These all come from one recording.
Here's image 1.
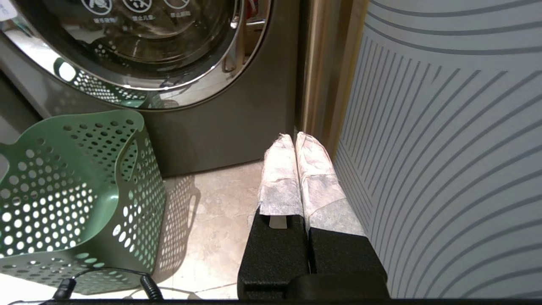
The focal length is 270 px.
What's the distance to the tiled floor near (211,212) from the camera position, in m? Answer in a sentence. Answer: From the viewpoint of this photo, the tiled floor near (211,212) is 0.839m away.
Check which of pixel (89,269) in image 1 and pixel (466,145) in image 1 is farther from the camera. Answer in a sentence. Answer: Between pixel (89,269) in image 1 and pixel (466,145) in image 1, the greater distance from the camera belongs to pixel (89,269) in image 1.
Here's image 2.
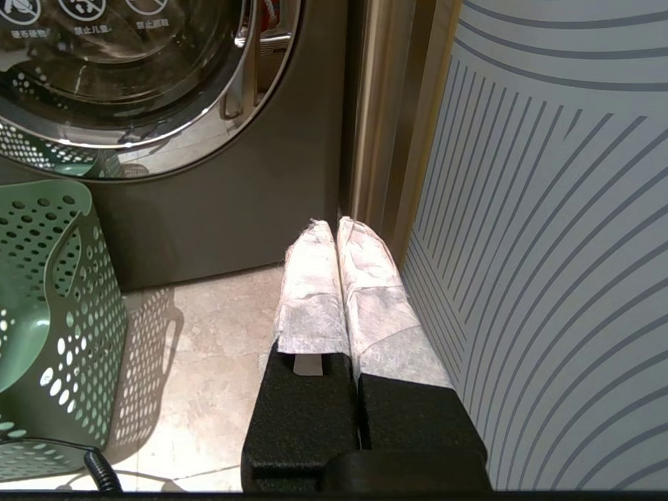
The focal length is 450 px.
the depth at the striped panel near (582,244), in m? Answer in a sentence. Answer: From the viewpoint of this photo, the striped panel near (582,244) is 0.230m away.
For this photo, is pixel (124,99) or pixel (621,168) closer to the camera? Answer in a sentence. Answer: Looking at pixel (124,99) and pixel (621,168), the camera sits closer to pixel (621,168).
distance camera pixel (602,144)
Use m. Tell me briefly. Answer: Pixel (602,144) sits 0.209m from the camera.
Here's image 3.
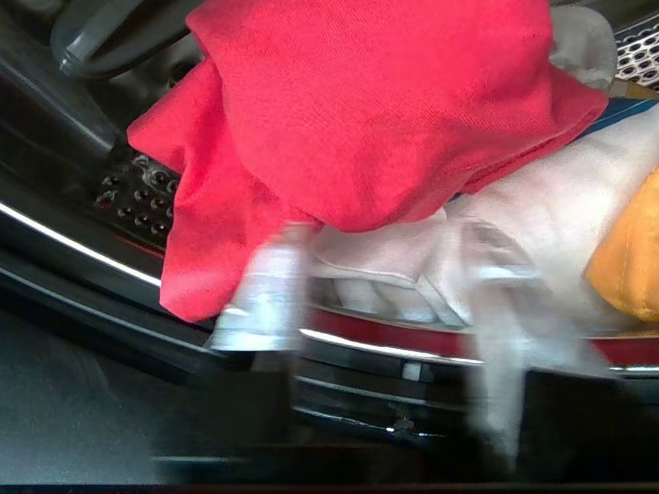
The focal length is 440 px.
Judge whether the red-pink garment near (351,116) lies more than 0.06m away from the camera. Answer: Yes
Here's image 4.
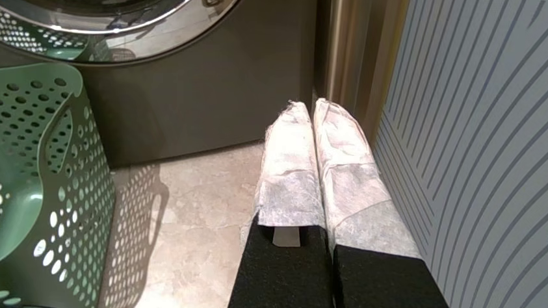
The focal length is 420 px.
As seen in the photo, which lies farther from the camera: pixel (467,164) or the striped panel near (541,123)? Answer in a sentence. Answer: Looking at pixel (467,164) and the striped panel near (541,123), the one further back is pixel (467,164).
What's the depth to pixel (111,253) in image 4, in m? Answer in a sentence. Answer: From where the picture was taken, pixel (111,253) in image 4 is about 0.813m away.
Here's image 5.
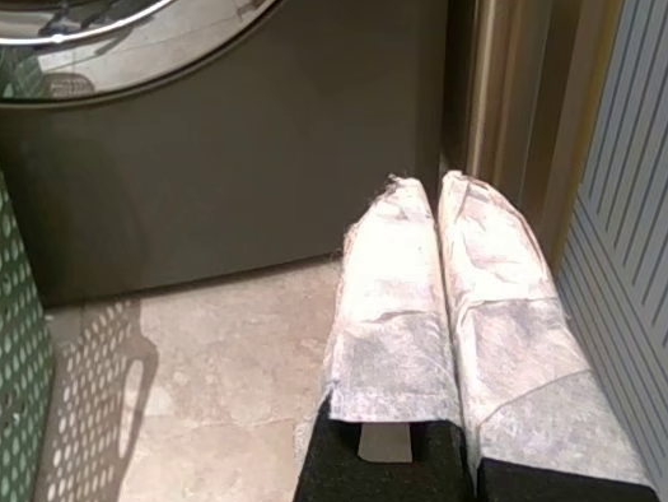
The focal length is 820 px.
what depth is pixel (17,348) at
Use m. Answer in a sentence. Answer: Judging by eye, pixel (17,348) is 0.748m from the camera.
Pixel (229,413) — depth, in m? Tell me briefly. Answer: Pixel (229,413) sits 0.846m from the camera.
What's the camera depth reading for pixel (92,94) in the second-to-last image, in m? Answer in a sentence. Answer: Relative to the camera, pixel (92,94) in the second-to-last image sits at a depth of 0.751m.
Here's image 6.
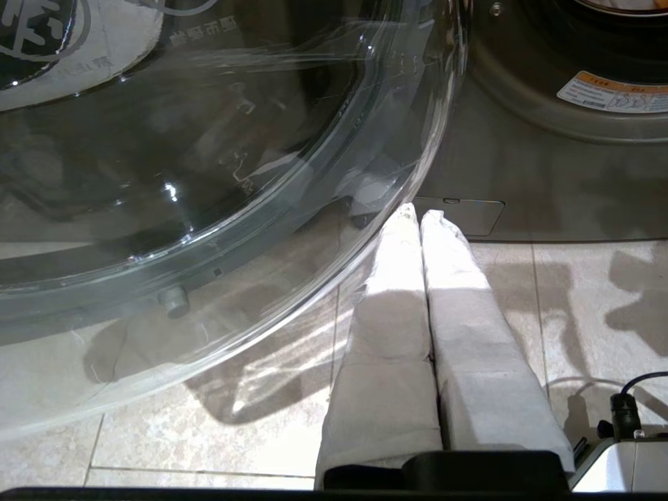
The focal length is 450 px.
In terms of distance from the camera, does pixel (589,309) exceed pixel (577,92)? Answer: Yes
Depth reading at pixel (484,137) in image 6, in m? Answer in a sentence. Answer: The camera sees pixel (484,137) in image 6 at a depth of 0.530m.
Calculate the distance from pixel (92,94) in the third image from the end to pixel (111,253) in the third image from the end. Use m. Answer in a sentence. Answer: In the real scene, pixel (92,94) in the third image from the end and pixel (111,253) in the third image from the end are separated by 0.304m, point to point.
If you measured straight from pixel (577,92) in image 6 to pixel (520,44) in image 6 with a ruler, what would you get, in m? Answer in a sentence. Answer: In the real scene, pixel (577,92) in image 6 and pixel (520,44) in image 6 are separated by 0.103m, point to point.
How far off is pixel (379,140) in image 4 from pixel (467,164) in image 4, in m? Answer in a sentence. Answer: In the real scene, pixel (467,164) in image 4 and pixel (379,140) in image 4 are separated by 0.162m, point to point.
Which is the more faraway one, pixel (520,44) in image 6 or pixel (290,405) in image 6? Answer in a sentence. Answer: Checking pixel (520,44) in image 6 against pixel (290,405) in image 6, the farther from the camera turns out to be pixel (290,405) in image 6.
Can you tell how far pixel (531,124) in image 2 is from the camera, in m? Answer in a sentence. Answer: The range from the camera to pixel (531,124) in image 2 is 0.252m.
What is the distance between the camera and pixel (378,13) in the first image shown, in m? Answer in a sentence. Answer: In camera coordinates, pixel (378,13) in the first image shown has a depth of 0.276m.
